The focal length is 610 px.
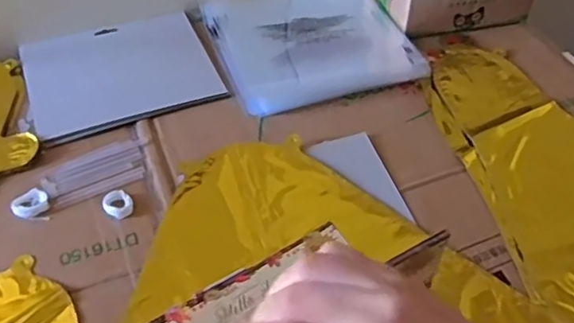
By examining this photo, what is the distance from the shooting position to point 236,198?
0.572m

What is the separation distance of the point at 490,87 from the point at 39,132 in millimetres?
502

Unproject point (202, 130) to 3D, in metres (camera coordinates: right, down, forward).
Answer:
(-0.087, -0.034, 0.637)

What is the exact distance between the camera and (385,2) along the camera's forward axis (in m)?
0.783

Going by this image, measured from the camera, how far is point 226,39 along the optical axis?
2.368ft

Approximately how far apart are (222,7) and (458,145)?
1.107 ft

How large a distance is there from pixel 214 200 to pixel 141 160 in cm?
9.1

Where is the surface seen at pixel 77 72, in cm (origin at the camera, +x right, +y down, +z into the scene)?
(-23.3, -10.0, 68.3)

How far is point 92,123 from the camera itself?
2.078 feet

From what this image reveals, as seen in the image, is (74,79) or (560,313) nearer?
(560,313)

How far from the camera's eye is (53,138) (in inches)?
24.30

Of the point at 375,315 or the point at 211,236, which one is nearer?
the point at 375,315

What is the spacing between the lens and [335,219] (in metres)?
0.559

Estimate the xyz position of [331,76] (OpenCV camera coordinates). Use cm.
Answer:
(5.1, -9.8, 69.4)

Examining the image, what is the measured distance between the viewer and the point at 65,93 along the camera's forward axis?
66.0cm

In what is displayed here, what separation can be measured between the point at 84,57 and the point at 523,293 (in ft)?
1.713

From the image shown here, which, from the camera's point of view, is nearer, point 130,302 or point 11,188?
point 130,302

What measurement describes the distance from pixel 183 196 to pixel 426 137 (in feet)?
0.850

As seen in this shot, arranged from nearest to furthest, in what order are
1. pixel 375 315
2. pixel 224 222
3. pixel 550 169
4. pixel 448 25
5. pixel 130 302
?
pixel 375 315, pixel 130 302, pixel 224 222, pixel 550 169, pixel 448 25

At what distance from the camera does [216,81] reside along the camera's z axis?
2.236 ft

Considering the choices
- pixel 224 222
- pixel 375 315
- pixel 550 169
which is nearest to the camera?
pixel 375 315

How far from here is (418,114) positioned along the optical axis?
66.1cm

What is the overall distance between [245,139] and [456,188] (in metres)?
0.218
